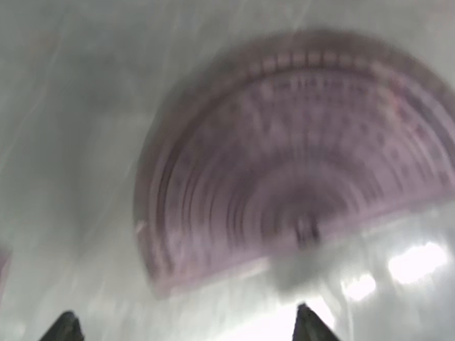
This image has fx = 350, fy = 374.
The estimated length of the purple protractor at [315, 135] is 9cm.
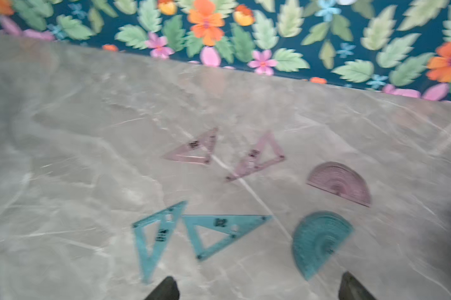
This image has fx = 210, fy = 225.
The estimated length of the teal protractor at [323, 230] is 9cm.
